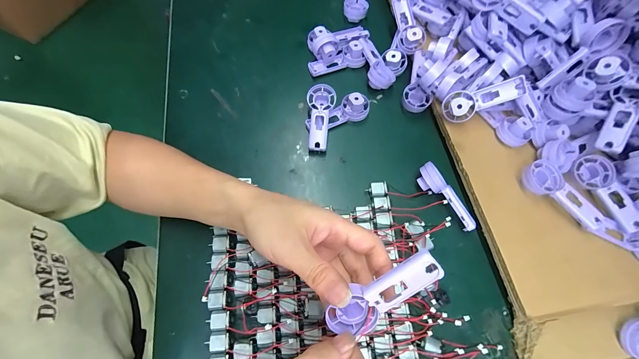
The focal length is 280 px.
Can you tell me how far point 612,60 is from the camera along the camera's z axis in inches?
12.19

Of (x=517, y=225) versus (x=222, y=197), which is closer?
(x=222, y=197)

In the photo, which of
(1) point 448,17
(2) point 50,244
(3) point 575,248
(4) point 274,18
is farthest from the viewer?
(4) point 274,18

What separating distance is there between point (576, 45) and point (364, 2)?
0.305 metres

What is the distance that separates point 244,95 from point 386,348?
0.375 metres

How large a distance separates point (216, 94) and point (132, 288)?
306mm

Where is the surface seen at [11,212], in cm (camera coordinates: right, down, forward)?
(-24.6, 2.6, 22.0)

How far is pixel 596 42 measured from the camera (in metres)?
0.330

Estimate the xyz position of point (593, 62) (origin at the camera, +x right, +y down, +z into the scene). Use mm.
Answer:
(327, -140, 330)

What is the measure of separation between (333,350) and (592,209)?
1.085 feet

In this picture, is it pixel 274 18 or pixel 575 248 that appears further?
pixel 274 18

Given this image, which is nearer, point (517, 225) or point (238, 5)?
point (517, 225)

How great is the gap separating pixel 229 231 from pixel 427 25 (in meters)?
0.420

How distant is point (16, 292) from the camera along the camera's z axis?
19.6cm

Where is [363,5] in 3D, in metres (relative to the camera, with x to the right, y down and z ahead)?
(0.074, -0.294, 0.467)

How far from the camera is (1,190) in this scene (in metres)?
0.223

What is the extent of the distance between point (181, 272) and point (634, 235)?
1.703 feet

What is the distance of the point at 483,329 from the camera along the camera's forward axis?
0.303 m

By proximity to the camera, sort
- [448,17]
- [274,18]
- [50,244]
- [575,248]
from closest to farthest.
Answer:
[50,244] → [575,248] → [448,17] → [274,18]

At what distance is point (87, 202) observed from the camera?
0.301 meters

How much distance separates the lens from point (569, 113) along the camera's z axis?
1.118ft

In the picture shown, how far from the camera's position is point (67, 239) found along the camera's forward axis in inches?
10.43

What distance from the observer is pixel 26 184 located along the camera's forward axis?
237 millimetres
